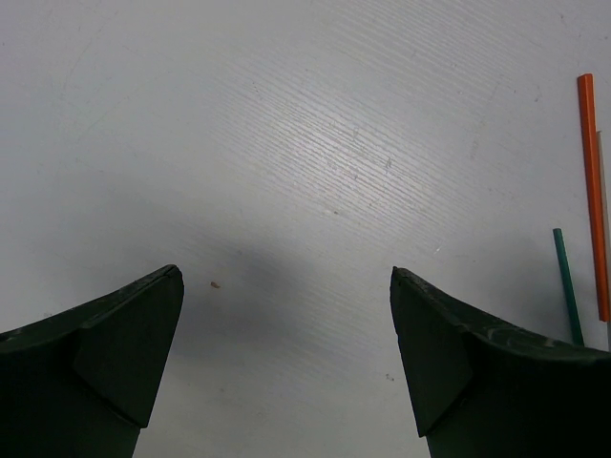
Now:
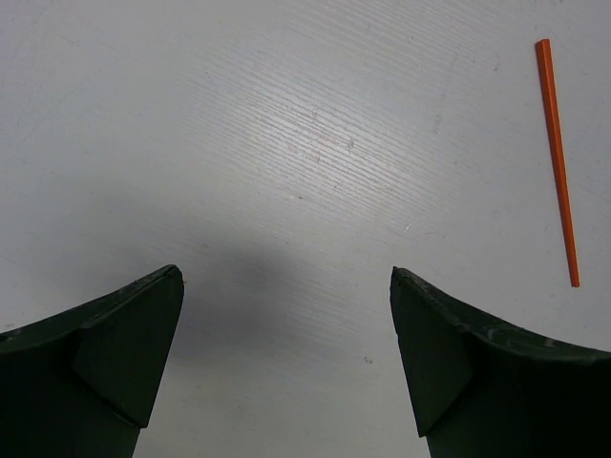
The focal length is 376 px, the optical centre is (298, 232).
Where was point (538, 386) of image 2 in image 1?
on the gripper
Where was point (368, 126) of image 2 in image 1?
[406, 148]
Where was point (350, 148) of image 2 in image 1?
[388, 168]
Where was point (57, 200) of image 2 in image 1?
[104, 199]
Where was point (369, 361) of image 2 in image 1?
[391, 378]
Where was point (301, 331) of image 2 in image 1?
[326, 343]
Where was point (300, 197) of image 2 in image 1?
[335, 212]
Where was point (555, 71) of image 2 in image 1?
[596, 105]
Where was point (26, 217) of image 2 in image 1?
[73, 212]
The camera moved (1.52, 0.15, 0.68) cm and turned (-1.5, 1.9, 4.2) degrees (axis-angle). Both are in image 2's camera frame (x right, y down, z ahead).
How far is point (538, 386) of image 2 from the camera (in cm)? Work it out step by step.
In image 1: it moves with the camera, so can't triangulate
Depth by eye ≈ 5.6 cm
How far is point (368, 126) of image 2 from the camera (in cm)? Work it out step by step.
In image 1: (406, 148)
Lens distortion: small
With the camera's turn undone = (406, 148) rotated by (1.5, -1.9, -4.2) degrees = (387, 131)
Shift in x = 387 − 368 = 19 px
Pixels from centre = 387 − 298 = 89 px
Depth = (focal length × move right − pixels from centre × move ahead) / shift = (376 × 1.52 − 89 × 0.68) / 19 = (571.52 − 60.52) / 19 = 511 / 19 = 26.9 cm
